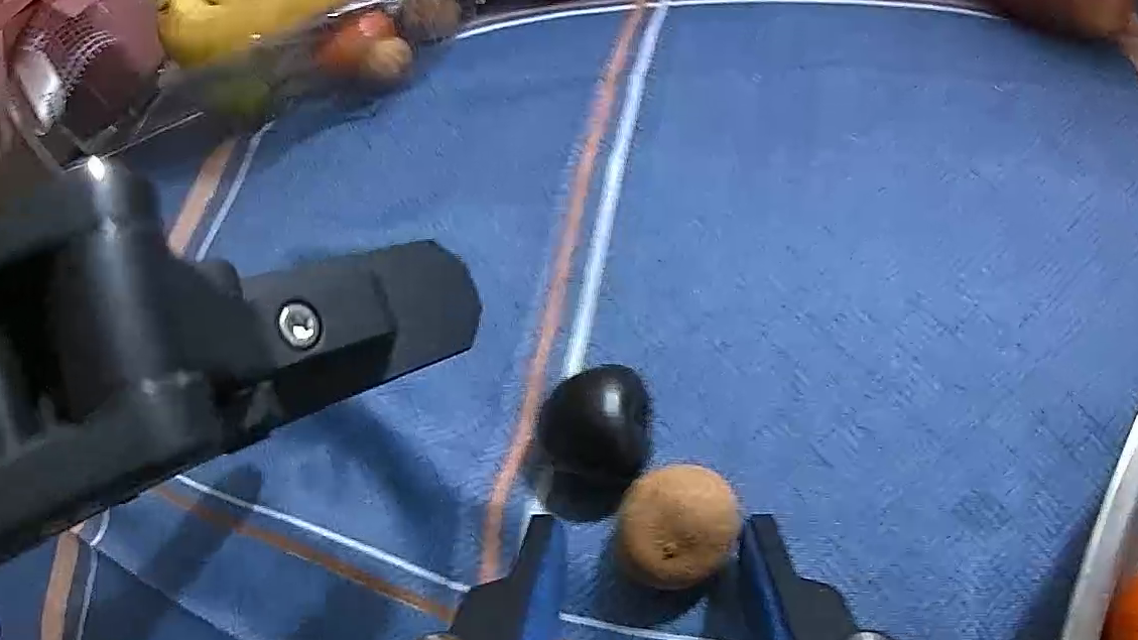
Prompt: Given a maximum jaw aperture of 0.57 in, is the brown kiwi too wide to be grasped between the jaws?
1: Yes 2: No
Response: 1

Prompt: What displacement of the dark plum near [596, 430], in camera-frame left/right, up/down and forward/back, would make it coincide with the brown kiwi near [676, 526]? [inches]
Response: 0.7 in to the right; 0.7 in down; 0.5 in back.

